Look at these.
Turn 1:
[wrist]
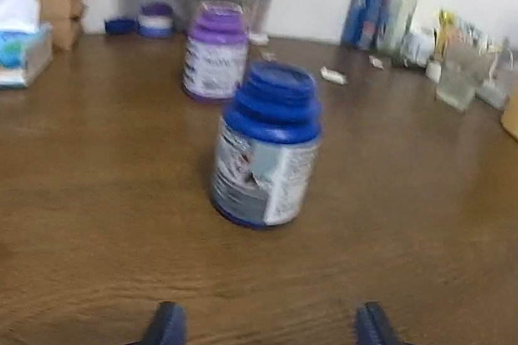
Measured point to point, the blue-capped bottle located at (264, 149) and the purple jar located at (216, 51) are 20 cm apart.
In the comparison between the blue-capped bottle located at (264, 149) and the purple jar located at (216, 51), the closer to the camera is the blue-capped bottle.
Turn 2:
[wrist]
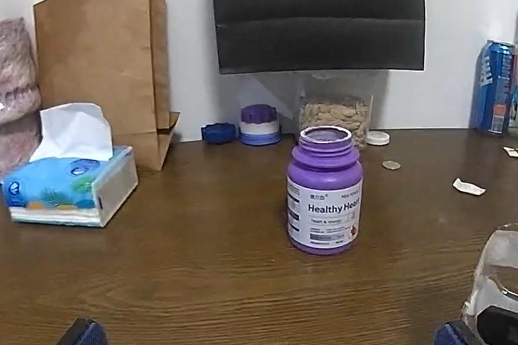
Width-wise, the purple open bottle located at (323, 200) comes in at 6 cm.
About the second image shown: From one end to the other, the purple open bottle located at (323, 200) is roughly 11 cm.
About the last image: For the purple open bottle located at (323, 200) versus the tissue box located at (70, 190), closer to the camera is the purple open bottle.
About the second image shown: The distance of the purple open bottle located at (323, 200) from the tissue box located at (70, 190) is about 25 cm.
